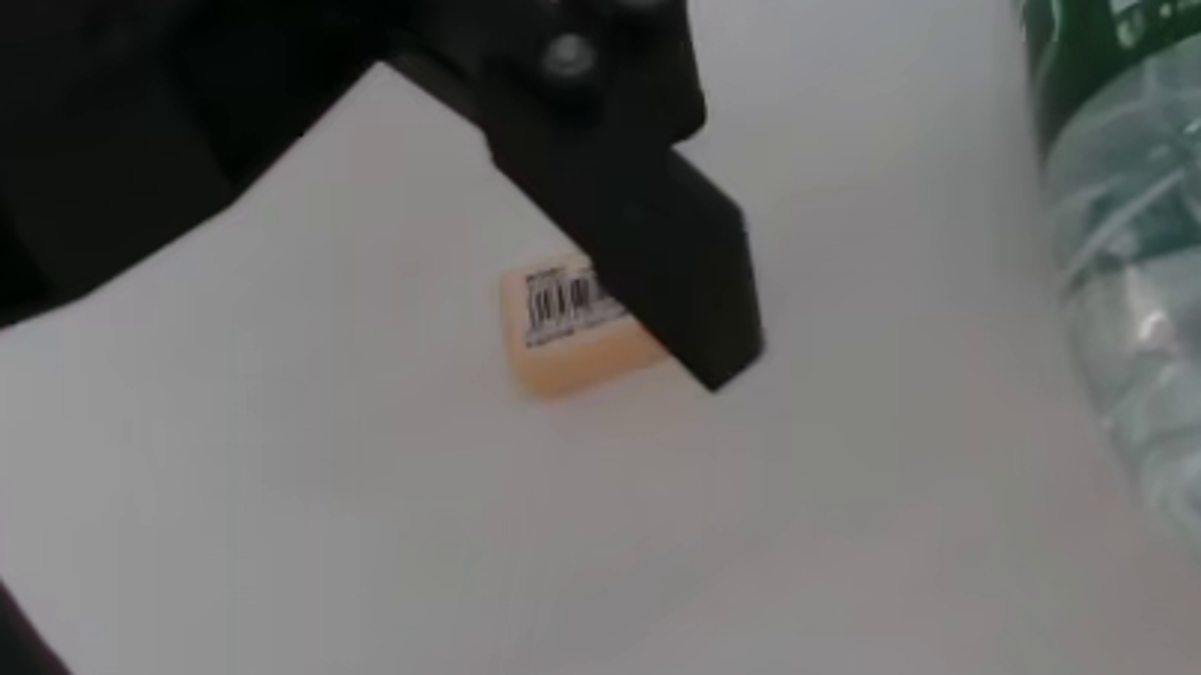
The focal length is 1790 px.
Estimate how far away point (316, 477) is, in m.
0.323
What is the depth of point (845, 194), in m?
0.321
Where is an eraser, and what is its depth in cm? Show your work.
Location: (578, 325)
Edges: (556, 266), (597, 384)
Size in the image = √((597 - 556)² + (384 - 266)²) = 125 px
Real size ≈ 2.2 cm
Distance = focal length × real size / size in the image = 1790 × 2.2 / 125 = 31.5 cm
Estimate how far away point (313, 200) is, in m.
0.356
